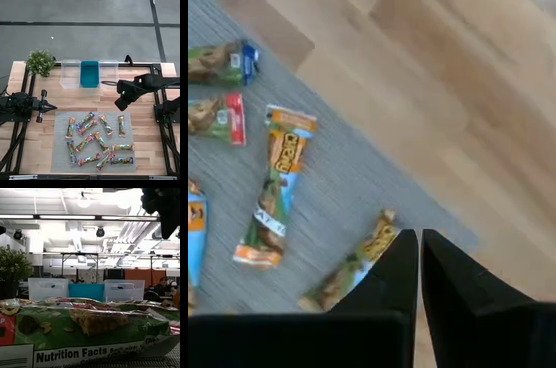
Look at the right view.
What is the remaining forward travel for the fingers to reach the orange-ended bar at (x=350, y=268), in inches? 5.7 inches.
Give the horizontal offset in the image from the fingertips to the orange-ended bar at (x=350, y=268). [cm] Maybe 3.9 centimeters left.
